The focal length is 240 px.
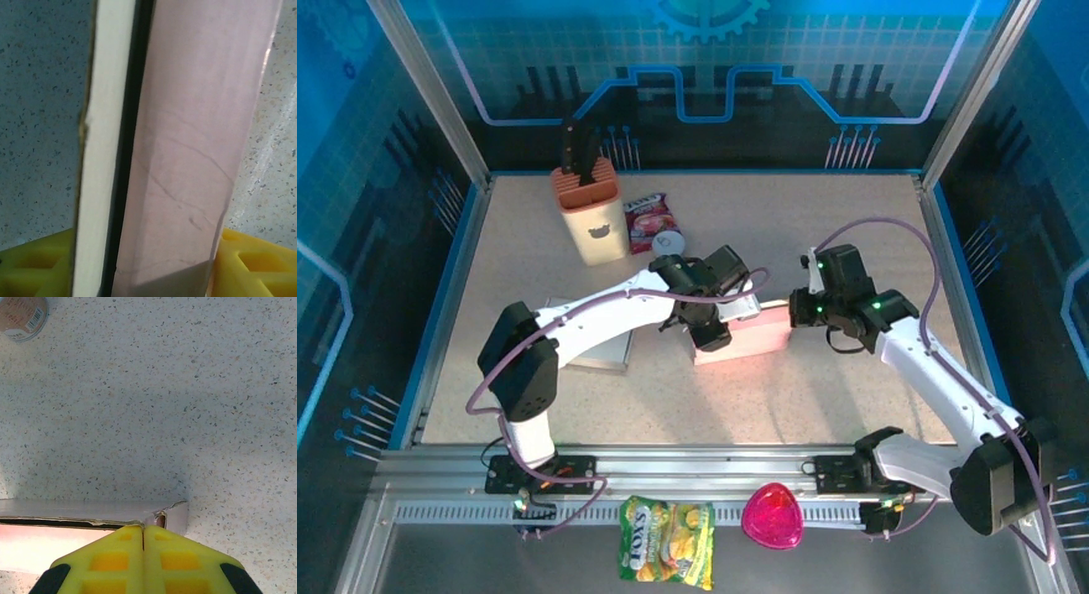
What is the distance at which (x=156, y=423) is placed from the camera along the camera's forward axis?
0.837 ft

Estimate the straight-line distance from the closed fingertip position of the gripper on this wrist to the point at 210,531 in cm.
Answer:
15.2

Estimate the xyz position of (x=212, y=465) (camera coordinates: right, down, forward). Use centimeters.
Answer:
(6.1, 1.9, 23.5)

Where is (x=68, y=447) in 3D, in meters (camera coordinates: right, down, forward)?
(-0.092, 0.003, 0.275)

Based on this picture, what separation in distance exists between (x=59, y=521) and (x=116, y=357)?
215 millimetres

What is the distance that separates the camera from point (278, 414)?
0.749 feet

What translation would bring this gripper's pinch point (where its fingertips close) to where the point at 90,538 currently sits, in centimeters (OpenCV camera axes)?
(-2.4, 0.6, 1.3)

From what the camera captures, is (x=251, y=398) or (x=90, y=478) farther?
(x=90, y=478)

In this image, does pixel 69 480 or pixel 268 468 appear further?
pixel 69 480

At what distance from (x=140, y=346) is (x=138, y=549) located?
0.816 feet

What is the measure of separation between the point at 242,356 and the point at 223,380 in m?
0.03

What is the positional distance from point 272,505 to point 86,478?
0.18m

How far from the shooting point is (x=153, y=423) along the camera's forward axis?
256 millimetres

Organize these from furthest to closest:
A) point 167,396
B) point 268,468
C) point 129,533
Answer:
point 167,396 > point 268,468 > point 129,533

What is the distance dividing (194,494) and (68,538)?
0.486 ft

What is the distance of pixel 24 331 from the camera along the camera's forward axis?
0.30m

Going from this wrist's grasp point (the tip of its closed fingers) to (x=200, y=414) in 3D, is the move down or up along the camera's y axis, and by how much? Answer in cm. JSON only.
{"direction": "up", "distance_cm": 6.6}

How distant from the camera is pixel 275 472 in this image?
22.1 centimetres

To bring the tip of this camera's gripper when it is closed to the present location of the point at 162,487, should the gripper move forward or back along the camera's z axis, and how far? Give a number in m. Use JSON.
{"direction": "forward", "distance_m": 0.150}

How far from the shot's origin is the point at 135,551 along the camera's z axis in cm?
7.0

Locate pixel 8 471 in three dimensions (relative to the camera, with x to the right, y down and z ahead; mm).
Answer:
(-172, 32, 290)

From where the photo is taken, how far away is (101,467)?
0.858 feet

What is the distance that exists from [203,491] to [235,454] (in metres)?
0.05

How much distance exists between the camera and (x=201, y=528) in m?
0.23

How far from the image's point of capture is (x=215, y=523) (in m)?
0.23

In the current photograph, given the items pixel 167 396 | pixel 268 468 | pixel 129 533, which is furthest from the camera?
pixel 167 396

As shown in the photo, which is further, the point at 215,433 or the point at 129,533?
the point at 215,433
